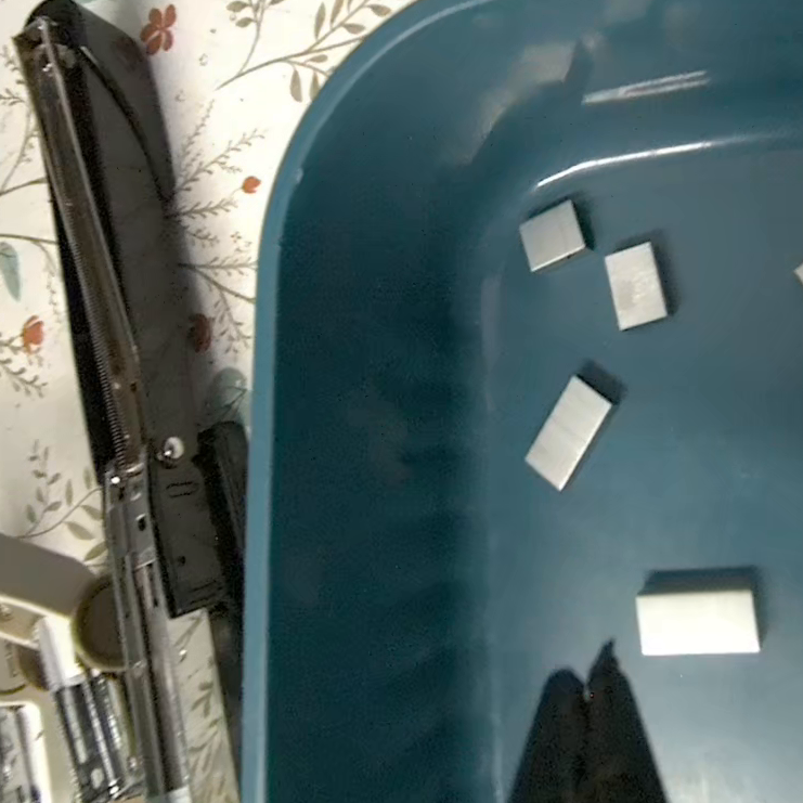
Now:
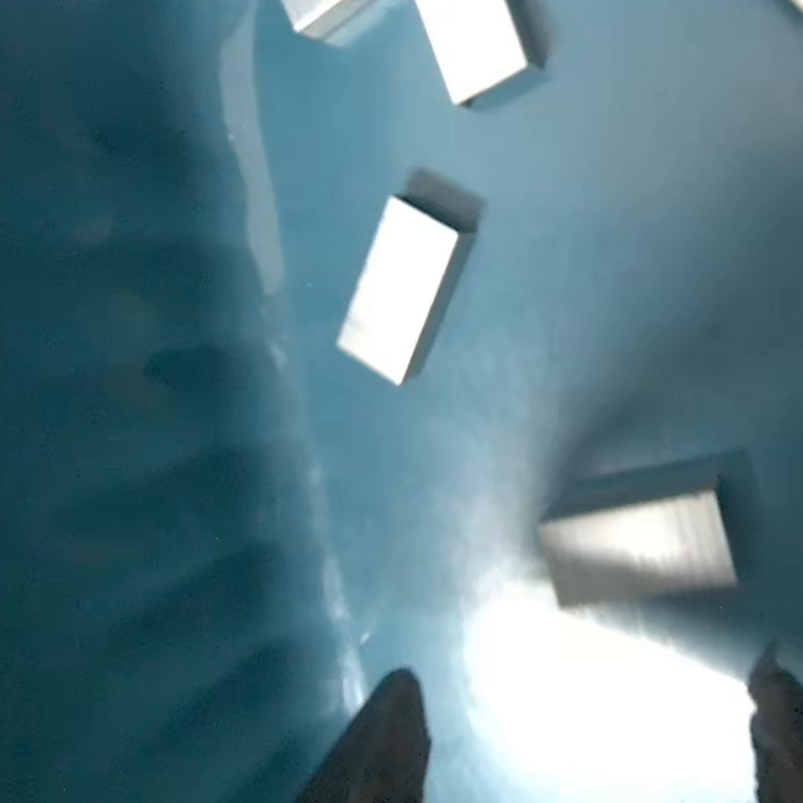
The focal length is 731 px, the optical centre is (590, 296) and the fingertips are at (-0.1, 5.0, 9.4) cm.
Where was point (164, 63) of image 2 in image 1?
[452, 280]
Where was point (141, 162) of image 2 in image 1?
[427, 336]
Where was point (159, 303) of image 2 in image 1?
[418, 419]
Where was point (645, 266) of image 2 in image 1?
[720, 443]
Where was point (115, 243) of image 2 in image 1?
[400, 382]
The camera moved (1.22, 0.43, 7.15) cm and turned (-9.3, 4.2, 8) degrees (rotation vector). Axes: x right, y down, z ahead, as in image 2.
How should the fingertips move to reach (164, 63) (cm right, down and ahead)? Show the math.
Match in image 1: (452, 280)
Lens distortion: small
Without the rotation = (452, 280) rotated by (9.3, -4.2, -8) degrees = (384, 183)
Disparity in x = 384 - 164 = 220 px
Pixels from centre = 384 - 590 = -206 px
Depth = (focal length * move right - pixels from centre * move ahead) / disparity = (731 * 1.22 - (-206) * 7.15) / 220 = (891.82 - (-1472.9)) / 220 = 2364.72 / 220 = 10.7 cm
Right of the camera ~ -6.2 cm
Down from the camera ~ -3.2 cm
From the fingertips = (right, down, depth) - fingertips = (-6.2, -3.2, 10.7) - (-0.1, 5.0, 9.4) = (-6.1, -8.2, 1.3) cm
Between the fingers? no
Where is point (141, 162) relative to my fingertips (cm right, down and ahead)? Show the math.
Match in image 1: (427, 336)
Lens distortion: small
Without the rotation = (427, 336) rotated by (9.3, -4.2, -8) degrees = (368, 244)
Disparity in x = 368 - 141 = 227 px
Pixels from centre = 368 - 590 = -222 px
Depth = (focal length * move right - pixels from centre * move ahead) / disparity = (731 * 1.22 - (-222) * 7.15) / 227 = (891.82 - (-1587.3)) / 227 = 2479.12 / 227 = 10.9 cm
Right of the camera = (x - centre x) * depth / focal length = (141 - 590) * 10.9 / 731 = -6.7 cm
Down from the camera = (y - centre y) * depth / focal length = (162 - 296) * 10.9 / 731 = -2.0 cm
From the fingertips = (right, down, depth) - fingertips = (-6.7, -2.0, 10.9) - (-0.1, 5.0, 9.4) = (-6.6, -7.0, 1.5) cm
Between the fingers? no
